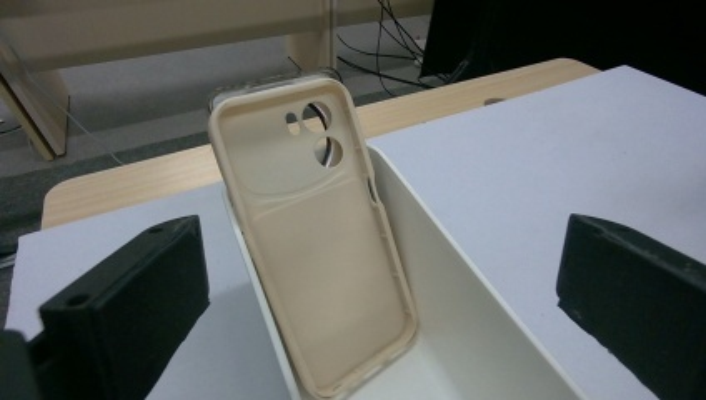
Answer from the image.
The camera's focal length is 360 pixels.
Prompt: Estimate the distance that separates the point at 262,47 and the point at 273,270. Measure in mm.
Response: ~2308 millimeters

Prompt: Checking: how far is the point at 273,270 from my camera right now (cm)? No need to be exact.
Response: ~19 centimeters

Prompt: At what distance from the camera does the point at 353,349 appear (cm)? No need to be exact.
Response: ~21 centimeters

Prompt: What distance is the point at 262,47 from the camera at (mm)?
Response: ~2219 millimeters

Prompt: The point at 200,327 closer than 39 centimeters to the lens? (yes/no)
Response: yes

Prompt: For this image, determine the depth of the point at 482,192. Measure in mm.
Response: ~344 millimeters

